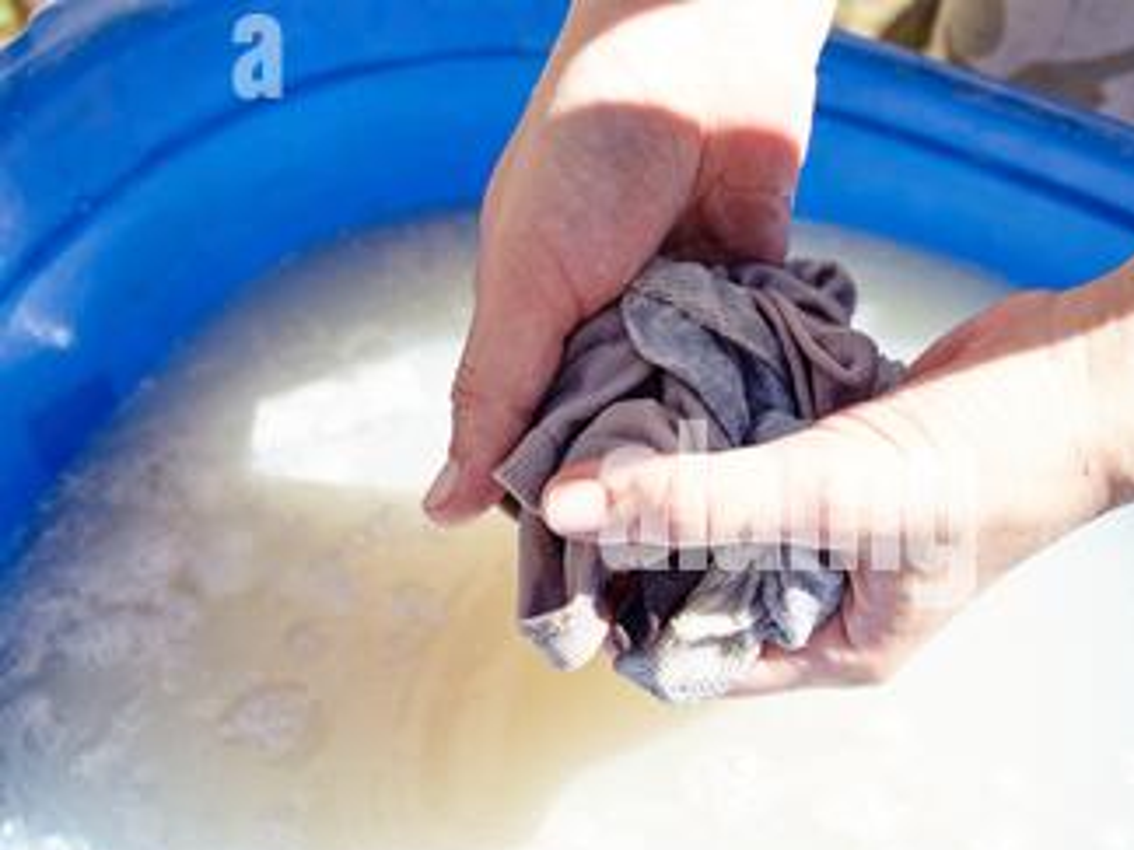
Let's figure out how wide the gray cloth near x=677, y=404 is. [inches] Just the number.
Answer:
3.9
Tell me the distance between the camera and the gray cloth near x=677, y=404. [inches] Just the number.
Answer:
30.3
